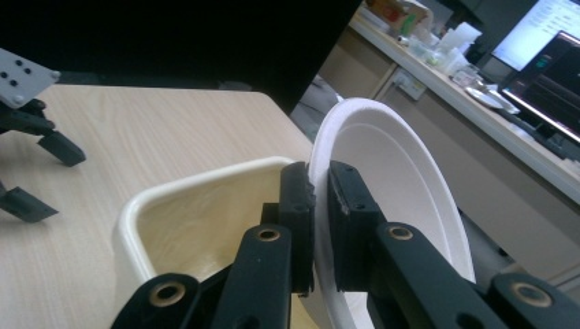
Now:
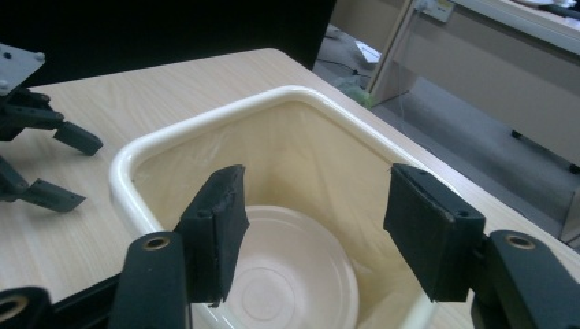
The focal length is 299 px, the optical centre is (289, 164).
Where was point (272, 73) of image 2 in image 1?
[259, 117]
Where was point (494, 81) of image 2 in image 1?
[448, 161]
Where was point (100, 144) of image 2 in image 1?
[82, 158]
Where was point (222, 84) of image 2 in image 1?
[210, 119]
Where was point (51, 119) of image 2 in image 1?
[41, 127]
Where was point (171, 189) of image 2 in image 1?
[159, 232]
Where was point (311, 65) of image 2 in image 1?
[291, 108]
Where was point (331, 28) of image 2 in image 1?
[317, 77]
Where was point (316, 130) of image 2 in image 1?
hidden
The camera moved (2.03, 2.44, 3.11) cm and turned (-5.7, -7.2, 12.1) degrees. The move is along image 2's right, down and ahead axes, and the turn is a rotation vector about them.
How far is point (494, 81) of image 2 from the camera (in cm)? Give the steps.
Match in image 1: (448, 161)
Lens distortion: small
With the camera's turn undone = (448, 161) rotated by (5.7, 7.2, -12.1) degrees = (494, 89)
Shift in y = 89 - 81 = 8 px, too small to triangulate
Depth ≈ 124.4 cm
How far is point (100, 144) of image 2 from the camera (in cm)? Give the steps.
Match in image 1: (82, 158)
Lens distortion: small
With the camera's turn undone = (82, 158) rotated by (5.7, 7.2, -12.1) degrees = (133, 167)
Shift in x = 133 - 100 = 33 px
Pixels from centre = 133 - 289 = -156 px
Depth = (focal length · move right - pixels from centre · move ahead) / shift = (299 · 2.03 - (-156) · 3.11) / 33 = (606.97 - (-485.16)) / 33 = 1092.13 / 33 = 33.1 cm
